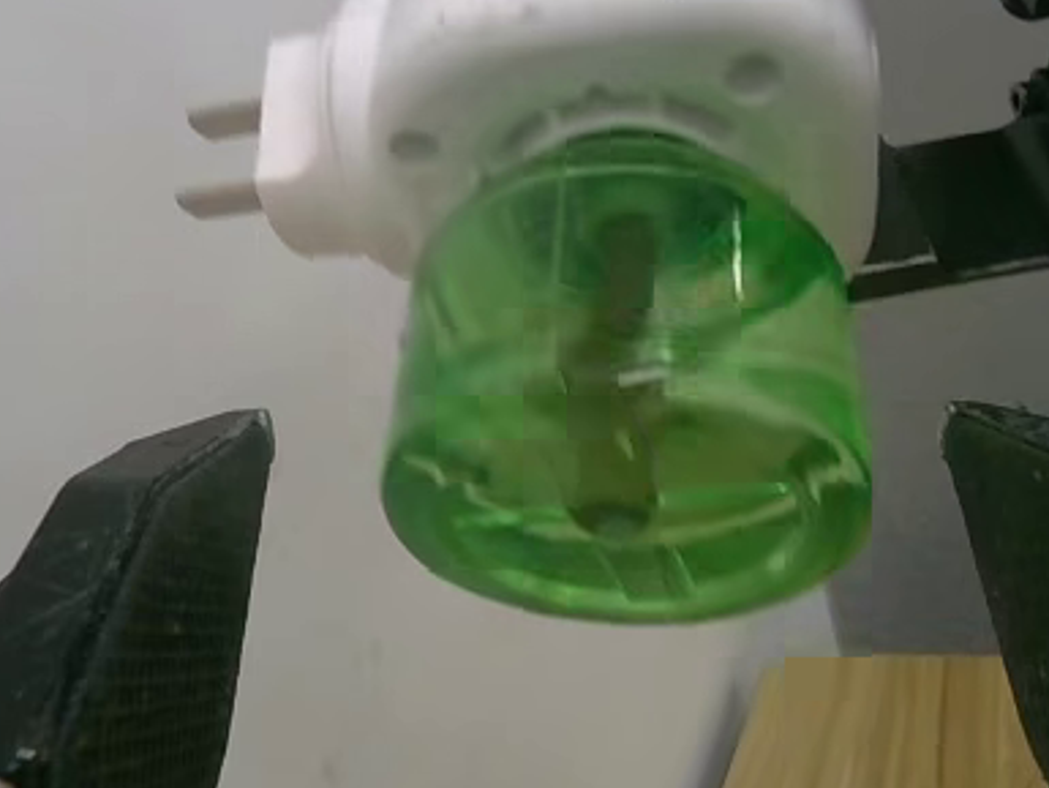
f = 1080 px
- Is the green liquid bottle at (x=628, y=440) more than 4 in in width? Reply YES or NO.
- NO
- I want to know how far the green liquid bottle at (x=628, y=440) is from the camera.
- about 8.7 cm
